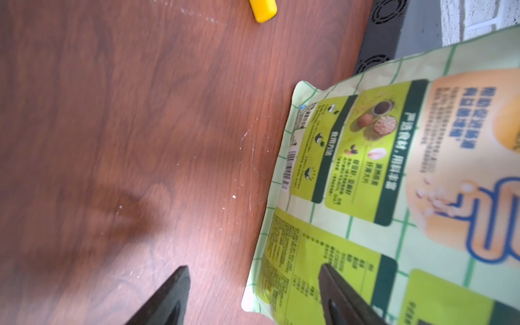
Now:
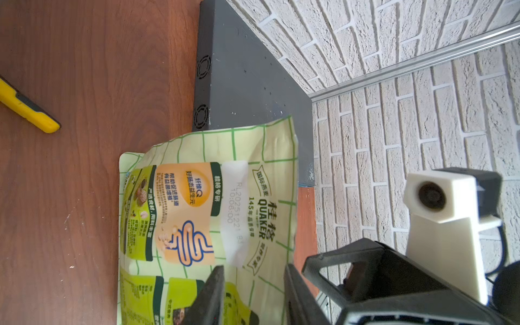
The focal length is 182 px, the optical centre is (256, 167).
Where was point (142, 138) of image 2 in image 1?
[314, 73]
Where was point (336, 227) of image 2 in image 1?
hidden
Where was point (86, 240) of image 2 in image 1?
[250, 171]
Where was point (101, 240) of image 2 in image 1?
[260, 177]
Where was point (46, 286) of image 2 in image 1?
[212, 208]
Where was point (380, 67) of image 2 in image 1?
out of view
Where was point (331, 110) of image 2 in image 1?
hidden
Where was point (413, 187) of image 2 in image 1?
out of view
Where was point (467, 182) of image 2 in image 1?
out of view
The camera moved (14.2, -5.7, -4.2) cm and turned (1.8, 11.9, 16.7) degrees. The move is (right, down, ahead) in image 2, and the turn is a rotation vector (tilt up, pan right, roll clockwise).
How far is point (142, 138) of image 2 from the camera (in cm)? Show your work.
In image 1: (314, 73)
Lens distortion: small, but non-square pixels can throw off triangulation
Depth ≈ 23.8 cm
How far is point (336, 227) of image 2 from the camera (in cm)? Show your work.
In image 1: hidden, so can't triangulate
Depth ≈ 71.1 cm
